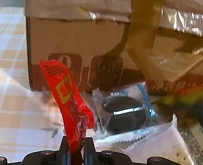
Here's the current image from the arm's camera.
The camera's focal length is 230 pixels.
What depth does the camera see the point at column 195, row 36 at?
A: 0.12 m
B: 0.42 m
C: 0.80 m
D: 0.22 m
D: 0.22 m

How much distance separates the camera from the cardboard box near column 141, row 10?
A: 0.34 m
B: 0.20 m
B: 0.20 m

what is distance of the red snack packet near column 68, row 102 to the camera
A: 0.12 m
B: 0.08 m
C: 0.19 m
A: 0.12 m

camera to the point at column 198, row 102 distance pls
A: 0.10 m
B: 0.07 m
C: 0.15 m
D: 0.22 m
D: 0.22 m

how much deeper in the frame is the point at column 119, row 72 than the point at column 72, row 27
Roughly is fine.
0.04 m

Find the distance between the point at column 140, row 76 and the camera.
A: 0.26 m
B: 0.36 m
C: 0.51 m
A: 0.26 m

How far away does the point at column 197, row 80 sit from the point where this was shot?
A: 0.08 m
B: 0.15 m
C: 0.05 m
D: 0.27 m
D: 0.27 m

